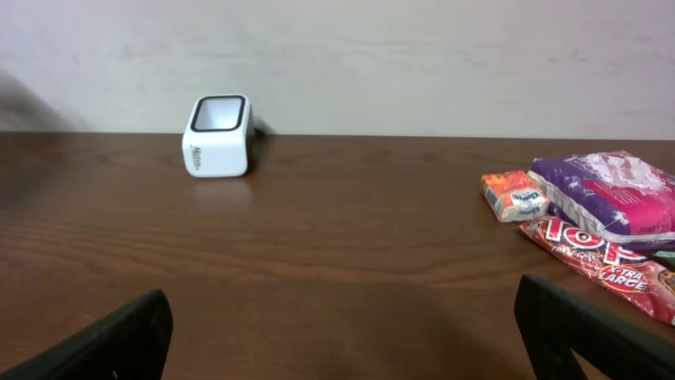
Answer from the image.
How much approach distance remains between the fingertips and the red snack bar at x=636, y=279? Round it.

7 in from the fingertips.

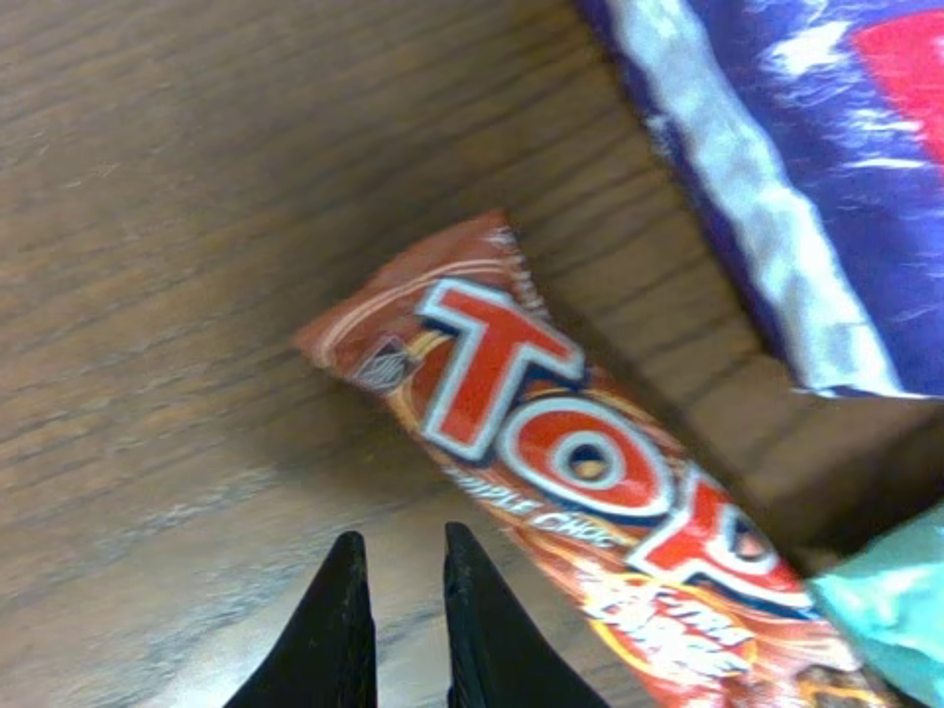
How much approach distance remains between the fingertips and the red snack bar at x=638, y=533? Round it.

1 in from the fingertips.

